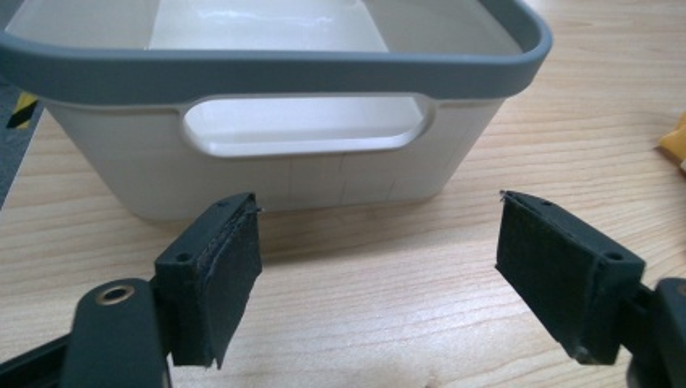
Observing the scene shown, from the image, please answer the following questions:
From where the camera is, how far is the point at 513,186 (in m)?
0.210

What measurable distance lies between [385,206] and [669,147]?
0.717 feet

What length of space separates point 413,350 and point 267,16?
278mm

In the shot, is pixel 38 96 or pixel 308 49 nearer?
pixel 38 96

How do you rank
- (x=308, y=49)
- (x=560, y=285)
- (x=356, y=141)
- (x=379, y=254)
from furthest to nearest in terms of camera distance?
(x=308, y=49) → (x=379, y=254) → (x=356, y=141) → (x=560, y=285)

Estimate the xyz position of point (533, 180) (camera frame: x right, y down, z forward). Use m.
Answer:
(0.117, -0.009, 0.216)

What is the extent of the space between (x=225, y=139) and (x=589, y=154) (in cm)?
24.0

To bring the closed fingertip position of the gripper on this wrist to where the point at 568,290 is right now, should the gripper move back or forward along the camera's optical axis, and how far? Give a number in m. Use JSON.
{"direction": "back", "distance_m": 0.039}

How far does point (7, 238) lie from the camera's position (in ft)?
0.486

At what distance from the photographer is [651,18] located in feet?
1.383

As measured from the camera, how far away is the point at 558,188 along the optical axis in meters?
0.214

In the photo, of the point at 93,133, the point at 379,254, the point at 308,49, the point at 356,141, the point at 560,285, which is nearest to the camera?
the point at 560,285

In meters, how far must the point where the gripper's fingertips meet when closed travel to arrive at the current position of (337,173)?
0.044

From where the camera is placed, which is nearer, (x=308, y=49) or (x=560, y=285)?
(x=560, y=285)

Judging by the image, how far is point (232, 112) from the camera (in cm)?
21.7

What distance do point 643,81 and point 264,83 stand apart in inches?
14.74

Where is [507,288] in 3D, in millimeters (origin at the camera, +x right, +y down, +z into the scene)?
(78, 45, 166)

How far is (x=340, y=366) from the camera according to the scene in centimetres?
13.5

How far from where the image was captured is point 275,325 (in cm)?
14.2

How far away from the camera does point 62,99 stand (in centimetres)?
9.5

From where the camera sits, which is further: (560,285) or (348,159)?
(348,159)

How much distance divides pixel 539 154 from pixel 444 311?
0.457 ft

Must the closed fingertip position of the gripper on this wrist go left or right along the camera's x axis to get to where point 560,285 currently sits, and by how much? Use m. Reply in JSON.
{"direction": "right", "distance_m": 0.039}

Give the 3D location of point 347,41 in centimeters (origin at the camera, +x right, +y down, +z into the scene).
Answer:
(0.3, -12.5, 28.7)

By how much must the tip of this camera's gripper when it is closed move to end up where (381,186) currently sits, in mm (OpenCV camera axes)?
(8, -11, 55)

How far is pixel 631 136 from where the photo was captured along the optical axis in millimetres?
261

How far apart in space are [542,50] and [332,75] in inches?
3.13
